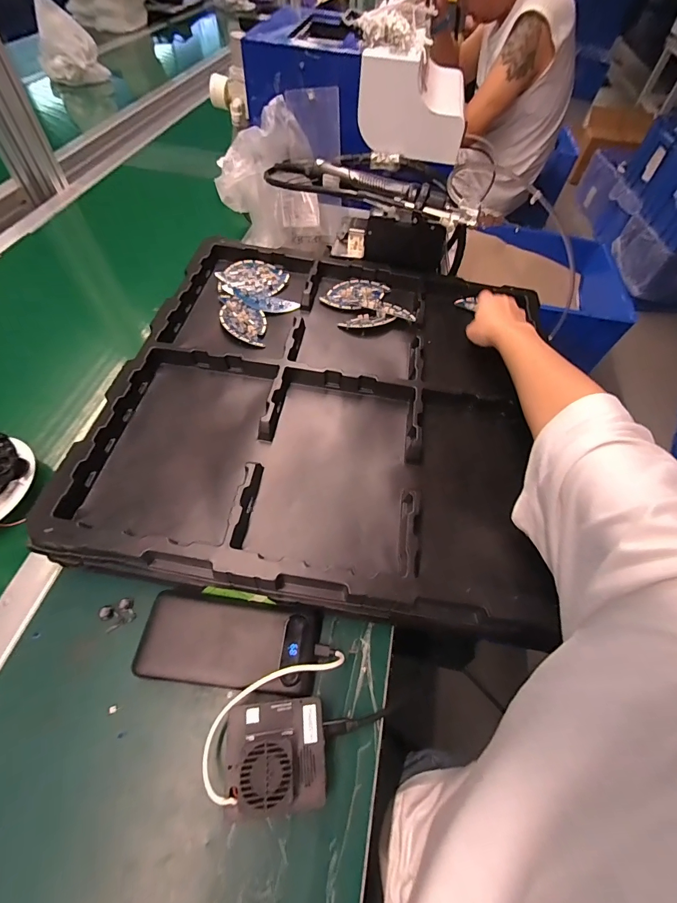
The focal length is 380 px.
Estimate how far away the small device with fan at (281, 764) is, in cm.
30.5
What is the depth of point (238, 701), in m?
0.316
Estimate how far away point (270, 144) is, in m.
0.580
